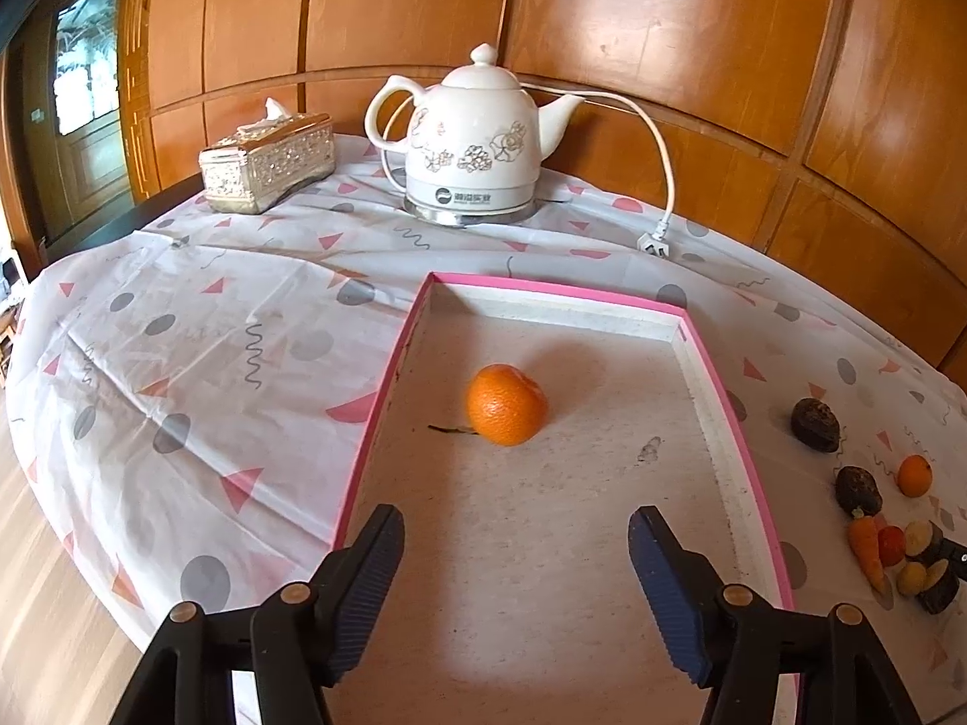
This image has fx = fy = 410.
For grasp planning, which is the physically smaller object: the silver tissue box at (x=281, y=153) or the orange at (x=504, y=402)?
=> The orange
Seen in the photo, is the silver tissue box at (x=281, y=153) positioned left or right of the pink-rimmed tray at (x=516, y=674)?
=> Left
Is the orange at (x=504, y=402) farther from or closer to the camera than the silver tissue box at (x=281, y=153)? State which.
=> Closer
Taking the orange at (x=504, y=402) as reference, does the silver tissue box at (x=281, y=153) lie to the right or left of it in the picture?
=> Left
